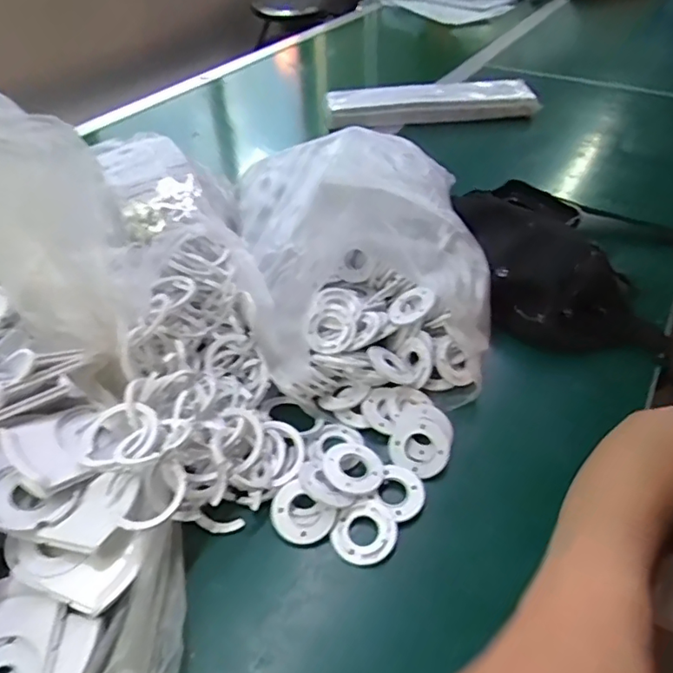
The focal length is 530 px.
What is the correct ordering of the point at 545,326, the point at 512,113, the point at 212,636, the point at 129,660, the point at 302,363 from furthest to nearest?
1. the point at 512,113
2. the point at 545,326
3. the point at 302,363
4. the point at 212,636
5. the point at 129,660

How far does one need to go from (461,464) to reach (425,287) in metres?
0.158

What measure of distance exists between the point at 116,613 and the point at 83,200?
329 mm

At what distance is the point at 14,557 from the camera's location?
330mm

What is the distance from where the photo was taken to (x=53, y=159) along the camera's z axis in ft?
1.477

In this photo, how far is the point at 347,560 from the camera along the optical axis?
1.169ft

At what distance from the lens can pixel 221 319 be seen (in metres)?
0.483

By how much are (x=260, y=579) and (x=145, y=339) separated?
19.9 cm

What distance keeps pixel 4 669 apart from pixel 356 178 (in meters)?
0.440

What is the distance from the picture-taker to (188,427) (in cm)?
35.9

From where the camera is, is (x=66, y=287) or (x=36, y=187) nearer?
(x=66, y=287)

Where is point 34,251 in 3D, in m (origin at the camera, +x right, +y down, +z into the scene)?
(-0.230, -0.065, 0.407)

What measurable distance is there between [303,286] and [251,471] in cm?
16.0

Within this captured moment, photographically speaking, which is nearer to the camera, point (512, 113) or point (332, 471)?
point (332, 471)

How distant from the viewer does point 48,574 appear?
0.330m

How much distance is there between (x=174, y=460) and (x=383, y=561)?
154 millimetres

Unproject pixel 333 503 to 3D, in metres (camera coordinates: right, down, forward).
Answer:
(-0.002, 0.115, 0.370)

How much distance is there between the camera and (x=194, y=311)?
49.4 centimetres

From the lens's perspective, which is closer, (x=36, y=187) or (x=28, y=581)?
(x=28, y=581)

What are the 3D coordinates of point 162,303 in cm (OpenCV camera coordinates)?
(-14.2, -2.7, 43.7)

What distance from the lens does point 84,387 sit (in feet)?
1.305

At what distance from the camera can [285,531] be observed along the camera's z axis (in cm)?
36.6

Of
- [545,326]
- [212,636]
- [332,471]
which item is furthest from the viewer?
[545,326]
